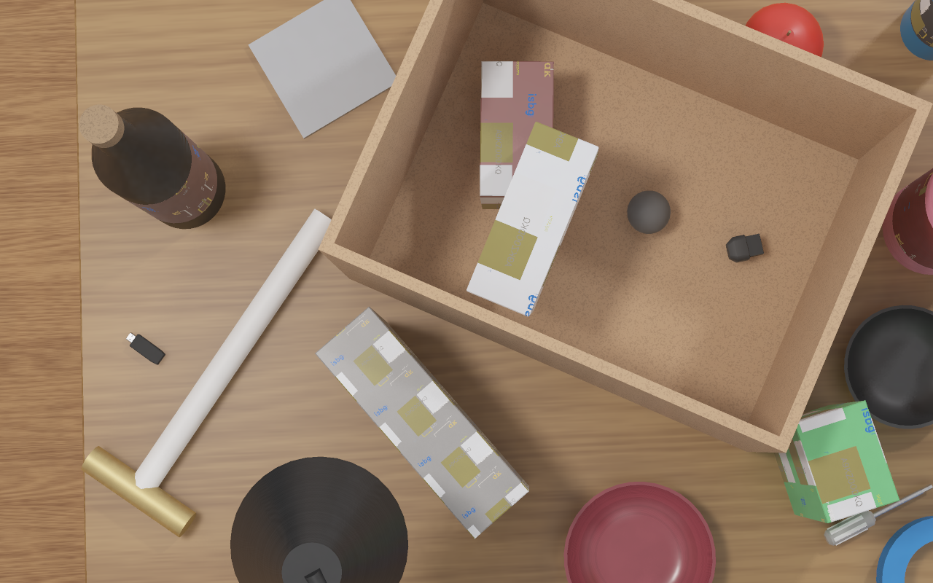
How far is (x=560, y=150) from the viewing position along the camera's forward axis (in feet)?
4.200

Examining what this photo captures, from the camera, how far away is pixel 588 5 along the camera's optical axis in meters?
1.337

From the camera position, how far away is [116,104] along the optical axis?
1.482 m

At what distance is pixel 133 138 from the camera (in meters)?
1.215

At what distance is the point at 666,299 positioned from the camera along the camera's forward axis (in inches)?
56.74

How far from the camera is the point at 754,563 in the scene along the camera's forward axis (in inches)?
55.81

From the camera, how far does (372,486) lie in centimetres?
111.6

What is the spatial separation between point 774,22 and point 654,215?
0.202 meters

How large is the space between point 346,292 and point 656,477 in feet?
1.095

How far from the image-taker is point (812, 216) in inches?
56.83

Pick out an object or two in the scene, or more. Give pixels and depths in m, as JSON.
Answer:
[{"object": "tile", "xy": [323, 64], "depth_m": 1.473}, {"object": "ball", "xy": [649, 212], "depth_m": 1.410}]

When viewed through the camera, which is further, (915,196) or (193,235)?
(193,235)

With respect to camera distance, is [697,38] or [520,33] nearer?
[697,38]

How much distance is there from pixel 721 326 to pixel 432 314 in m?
0.267

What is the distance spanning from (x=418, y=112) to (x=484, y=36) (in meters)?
0.143

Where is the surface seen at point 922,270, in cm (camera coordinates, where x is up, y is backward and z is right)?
(1.9, -142.1, 41.6)

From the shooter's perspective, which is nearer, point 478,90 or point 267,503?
point 267,503

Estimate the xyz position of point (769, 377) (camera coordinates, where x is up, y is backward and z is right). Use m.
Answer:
(-0.078, -1.414, 0.275)
